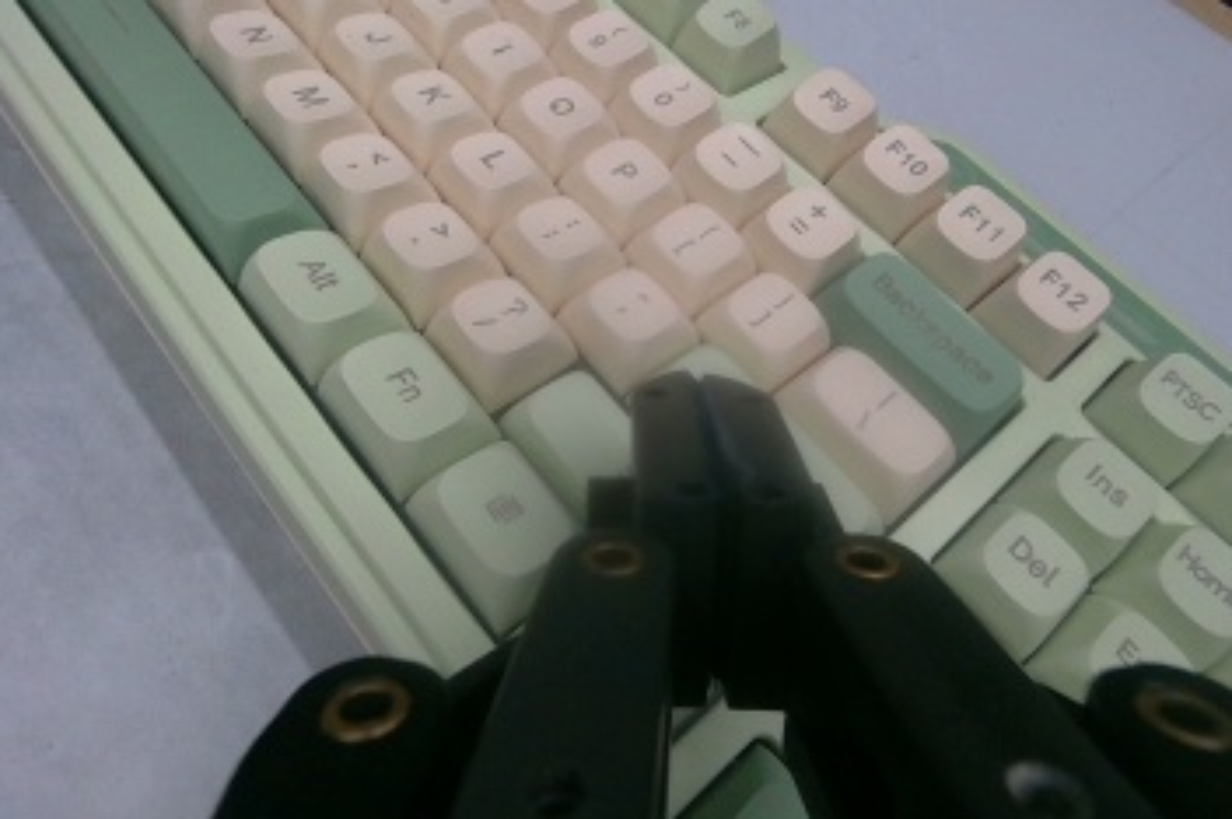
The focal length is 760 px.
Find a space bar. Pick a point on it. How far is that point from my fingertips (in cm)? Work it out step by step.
Where the fingertips would meet: at (692, 464), depth ≈ 11.2 cm
Space bar: at (239, 201), depth ≈ 11.9 cm
Forward = object depth - fingertip depth = 11.9 - 11.2 = 0.7 cm
Right of the fingertips ≈ -7.1 cm
Down from the fingertips ≈ -4.1 cm
Straight-line distance = √(forward² + right² + down²) = √(0.7² + (-7.1)² + (-4.1)²) = 8.2 cm
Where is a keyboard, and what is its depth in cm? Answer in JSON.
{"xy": [456, 211], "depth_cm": 13.2}
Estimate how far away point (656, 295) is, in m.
0.124
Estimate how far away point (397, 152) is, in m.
0.130
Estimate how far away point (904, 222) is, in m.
0.144
